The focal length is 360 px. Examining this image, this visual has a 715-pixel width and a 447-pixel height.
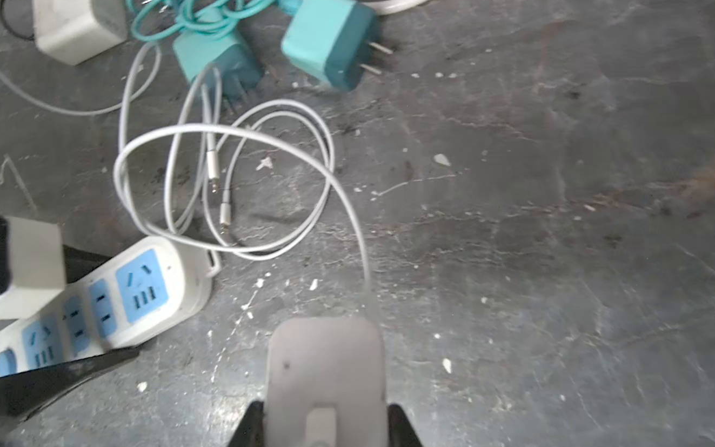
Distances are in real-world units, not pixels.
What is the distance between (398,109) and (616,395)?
174mm

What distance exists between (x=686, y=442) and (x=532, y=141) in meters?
0.145

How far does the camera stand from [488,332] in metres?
0.199

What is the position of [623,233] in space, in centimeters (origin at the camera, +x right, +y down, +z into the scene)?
(12.9, 0.4, 18.8)

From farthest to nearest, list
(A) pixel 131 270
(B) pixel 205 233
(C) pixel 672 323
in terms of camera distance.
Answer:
(B) pixel 205 233 > (A) pixel 131 270 > (C) pixel 672 323

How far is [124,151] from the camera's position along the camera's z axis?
240 mm

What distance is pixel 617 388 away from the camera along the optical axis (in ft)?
0.606

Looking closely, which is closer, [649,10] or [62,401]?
[649,10]

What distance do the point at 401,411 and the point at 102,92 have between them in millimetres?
314

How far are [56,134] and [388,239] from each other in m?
0.286

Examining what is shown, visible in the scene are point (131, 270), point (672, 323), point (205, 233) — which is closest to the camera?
point (672, 323)

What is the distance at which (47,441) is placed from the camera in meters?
0.261

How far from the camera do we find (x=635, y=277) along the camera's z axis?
0.186m

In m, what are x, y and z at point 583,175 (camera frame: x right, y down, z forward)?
(0.114, -0.023, 0.193)

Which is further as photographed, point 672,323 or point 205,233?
point 205,233

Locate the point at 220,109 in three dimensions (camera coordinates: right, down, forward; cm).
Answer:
(-9.6, -7.4, 24.3)

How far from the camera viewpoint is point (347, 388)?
3.39 inches

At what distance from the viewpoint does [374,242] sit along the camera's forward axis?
0.215 metres

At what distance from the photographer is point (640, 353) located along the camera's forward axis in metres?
0.184

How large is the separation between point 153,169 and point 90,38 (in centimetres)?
10.5

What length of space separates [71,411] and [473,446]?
0.919ft

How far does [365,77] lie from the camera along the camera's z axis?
0.222 metres
